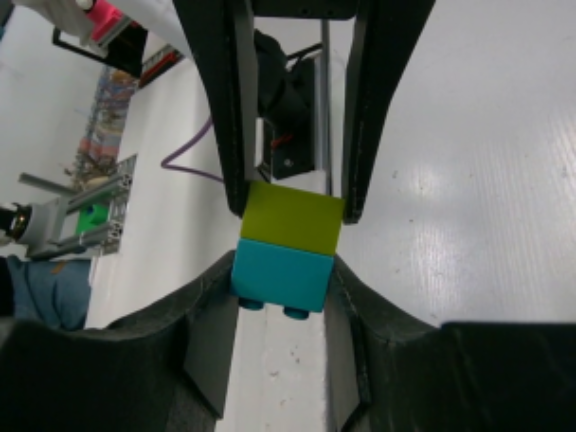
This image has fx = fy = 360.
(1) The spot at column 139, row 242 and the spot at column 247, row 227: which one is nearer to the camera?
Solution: the spot at column 247, row 227
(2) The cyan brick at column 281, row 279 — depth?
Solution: approximately 114 millimetres
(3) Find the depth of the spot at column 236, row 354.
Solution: approximately 479 millimetres
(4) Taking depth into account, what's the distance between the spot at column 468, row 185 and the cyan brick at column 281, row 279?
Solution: approximately 312 millimetres
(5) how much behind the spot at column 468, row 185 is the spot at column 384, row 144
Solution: approximately 75 millimetres
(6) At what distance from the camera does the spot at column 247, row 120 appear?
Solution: approximately 106 millimetres
